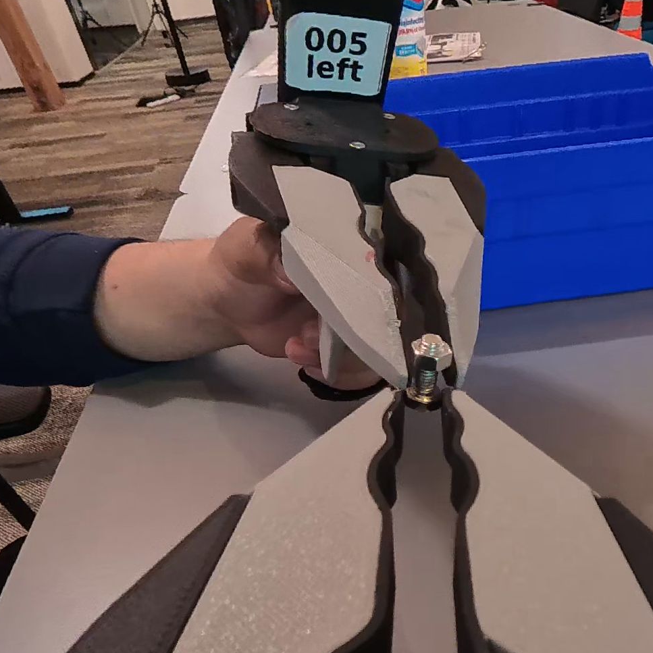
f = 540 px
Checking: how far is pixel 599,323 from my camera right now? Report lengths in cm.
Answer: Approximately 33.8 cm
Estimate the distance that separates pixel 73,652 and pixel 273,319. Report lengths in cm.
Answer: Approximately 22.6 cm
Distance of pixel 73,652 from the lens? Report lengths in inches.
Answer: Approximately 2.7 in
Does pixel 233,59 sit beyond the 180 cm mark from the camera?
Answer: Yes
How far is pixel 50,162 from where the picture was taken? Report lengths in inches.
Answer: Approximately 156.0 in
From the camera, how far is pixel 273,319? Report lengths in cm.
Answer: Approximately 29.0 cm
